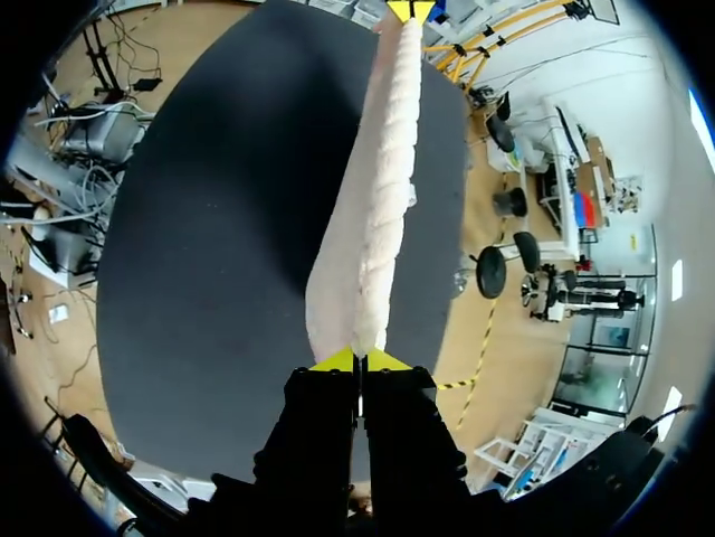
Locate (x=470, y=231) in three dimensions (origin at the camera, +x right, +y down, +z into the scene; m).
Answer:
(0.794, -0.254, 1.597)

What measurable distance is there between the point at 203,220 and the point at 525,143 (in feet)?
9.058

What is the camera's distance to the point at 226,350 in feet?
0.979

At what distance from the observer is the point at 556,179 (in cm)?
195.1

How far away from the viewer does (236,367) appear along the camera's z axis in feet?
0.997

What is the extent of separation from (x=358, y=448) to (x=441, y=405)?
4.749ft

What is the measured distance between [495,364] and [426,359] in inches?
73.99

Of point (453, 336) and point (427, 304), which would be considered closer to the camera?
point (427, 304)

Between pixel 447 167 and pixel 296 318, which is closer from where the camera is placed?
pixel 296 318

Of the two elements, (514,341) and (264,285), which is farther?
(514,341)

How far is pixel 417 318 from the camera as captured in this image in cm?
45.0

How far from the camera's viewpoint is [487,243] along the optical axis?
1.698 meters

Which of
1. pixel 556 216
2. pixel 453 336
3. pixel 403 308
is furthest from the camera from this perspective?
pixel 556 216

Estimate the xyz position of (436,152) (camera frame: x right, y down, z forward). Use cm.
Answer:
(16.8, -25.9, 48.0)

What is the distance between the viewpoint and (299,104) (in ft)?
1.136

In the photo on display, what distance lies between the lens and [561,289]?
6.442 ft

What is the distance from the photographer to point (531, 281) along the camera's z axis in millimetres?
2051

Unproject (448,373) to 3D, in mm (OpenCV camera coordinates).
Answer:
(626, 788, 1518)

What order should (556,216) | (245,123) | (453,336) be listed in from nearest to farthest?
(245,123), (453,336), (556,216)

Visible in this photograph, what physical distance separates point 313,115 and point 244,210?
0.213m

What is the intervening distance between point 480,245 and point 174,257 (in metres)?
1.833

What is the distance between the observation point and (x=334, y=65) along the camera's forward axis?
0.371 metres

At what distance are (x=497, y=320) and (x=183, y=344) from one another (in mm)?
2141
